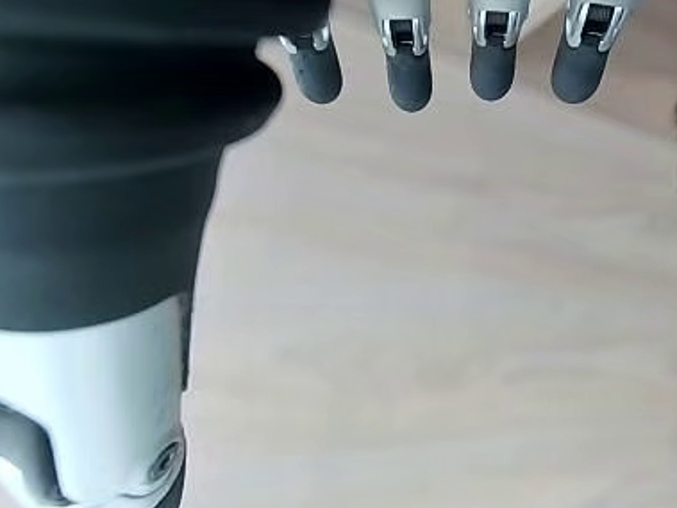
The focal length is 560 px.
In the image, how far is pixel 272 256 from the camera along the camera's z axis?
1.175 ft

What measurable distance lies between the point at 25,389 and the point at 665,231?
0.610 meters

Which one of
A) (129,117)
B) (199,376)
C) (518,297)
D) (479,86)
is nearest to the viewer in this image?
(129,117)

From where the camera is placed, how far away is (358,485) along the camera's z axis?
0.401m

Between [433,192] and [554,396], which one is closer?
[433,192]

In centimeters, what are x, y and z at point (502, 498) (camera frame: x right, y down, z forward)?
(13.4, 19.8, 46.7)

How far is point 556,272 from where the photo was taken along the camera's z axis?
18.83 inches

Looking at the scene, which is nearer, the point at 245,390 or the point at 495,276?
the point at 245,390

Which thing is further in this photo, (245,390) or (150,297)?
(245,390)

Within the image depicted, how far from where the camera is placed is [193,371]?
341 mm

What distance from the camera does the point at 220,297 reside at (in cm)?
34.5

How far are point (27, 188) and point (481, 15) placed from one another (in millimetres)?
130

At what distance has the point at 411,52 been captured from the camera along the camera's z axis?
0.518 feet

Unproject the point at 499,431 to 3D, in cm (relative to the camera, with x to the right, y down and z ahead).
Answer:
(13.0, 14.3, 46.0)

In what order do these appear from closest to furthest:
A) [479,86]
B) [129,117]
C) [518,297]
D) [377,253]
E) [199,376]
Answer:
[129,117]
[479,86]
[199,376]
[377,253]
[518,297]

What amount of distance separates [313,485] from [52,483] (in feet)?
1.147

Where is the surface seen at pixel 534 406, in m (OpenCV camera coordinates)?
(0.165, 0.128, 0.477)

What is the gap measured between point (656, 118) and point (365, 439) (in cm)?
42.6

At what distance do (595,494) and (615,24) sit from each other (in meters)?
0.503

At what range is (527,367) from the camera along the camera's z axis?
18.50 inches

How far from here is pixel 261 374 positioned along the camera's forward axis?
36.1 centimetres

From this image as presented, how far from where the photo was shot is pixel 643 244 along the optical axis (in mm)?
534

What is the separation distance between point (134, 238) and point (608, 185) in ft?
1.728
